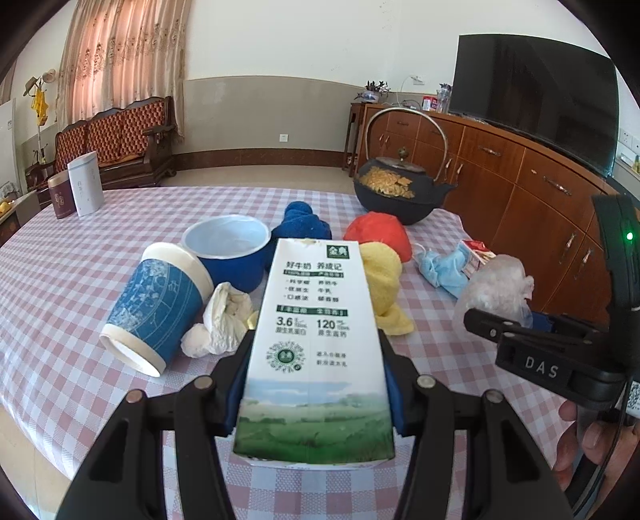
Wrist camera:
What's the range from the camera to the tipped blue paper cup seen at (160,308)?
13.6 cm
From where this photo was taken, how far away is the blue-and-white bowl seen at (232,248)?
24.7 cm
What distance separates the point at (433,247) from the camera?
33.4 cm
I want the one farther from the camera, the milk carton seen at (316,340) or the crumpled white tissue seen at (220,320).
the crumpled white tissue
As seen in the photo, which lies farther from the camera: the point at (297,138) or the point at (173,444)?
the point at (297,138)
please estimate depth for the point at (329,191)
187.7 cm
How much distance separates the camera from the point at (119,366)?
14.0 cm
